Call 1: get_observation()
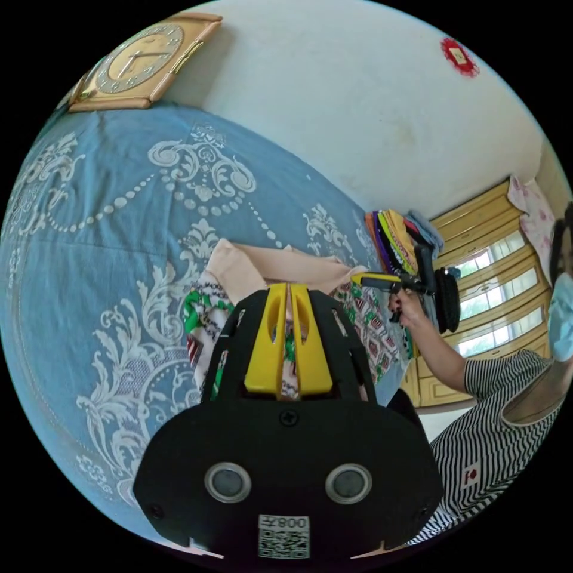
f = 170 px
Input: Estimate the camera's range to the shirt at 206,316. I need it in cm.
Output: Approx. 23.3 centimetres.
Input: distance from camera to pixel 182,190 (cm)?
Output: Approx. 27.3 centimetres.
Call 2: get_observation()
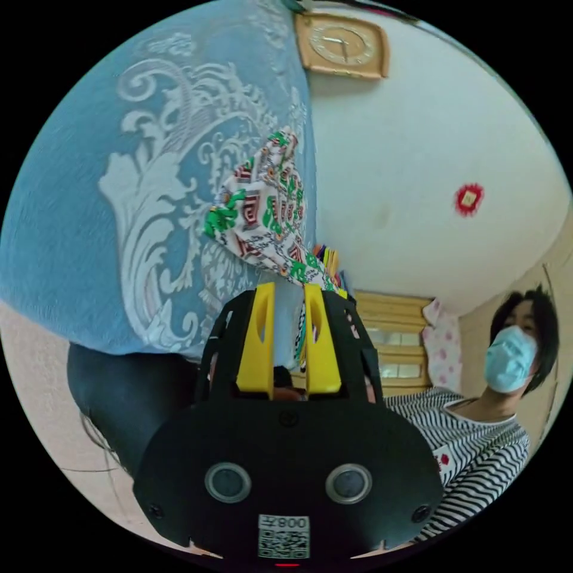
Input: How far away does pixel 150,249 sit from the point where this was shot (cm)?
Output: Approx. 10.6 centimetres.
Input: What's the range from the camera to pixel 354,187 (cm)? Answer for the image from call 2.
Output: Approx. 111.2 centimetres.
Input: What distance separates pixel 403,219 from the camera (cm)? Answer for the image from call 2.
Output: Approx. 124.1 centimetres.
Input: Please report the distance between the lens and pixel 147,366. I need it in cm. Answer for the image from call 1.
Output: Approx. 16.2 centimetres.
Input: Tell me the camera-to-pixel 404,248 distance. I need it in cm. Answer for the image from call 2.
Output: Approx. 155.4 centimetres.
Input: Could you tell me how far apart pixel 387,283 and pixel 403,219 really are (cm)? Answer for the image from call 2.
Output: Approx. 124.7 centimetres.
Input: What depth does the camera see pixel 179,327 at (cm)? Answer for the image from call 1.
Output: Approx. 21.2 centimetres.
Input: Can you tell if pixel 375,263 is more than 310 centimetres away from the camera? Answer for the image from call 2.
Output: No.
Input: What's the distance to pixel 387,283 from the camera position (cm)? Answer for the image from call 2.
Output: Approx. 227.4 centimetres.
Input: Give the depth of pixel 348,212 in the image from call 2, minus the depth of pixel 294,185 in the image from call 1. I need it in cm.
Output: 77.5 centimetres.
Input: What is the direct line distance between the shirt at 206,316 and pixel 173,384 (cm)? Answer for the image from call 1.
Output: Approx. 11.2 centimetres.
